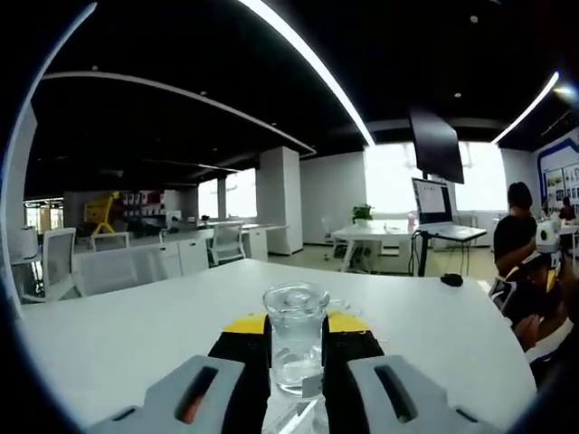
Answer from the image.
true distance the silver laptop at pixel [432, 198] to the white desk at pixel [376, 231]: 149 centimeters.
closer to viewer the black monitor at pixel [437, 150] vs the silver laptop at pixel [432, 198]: The black monitor.
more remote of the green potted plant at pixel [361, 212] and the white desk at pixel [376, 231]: The green potted plant.
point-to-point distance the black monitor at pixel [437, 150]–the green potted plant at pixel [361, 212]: 211 centimeters.
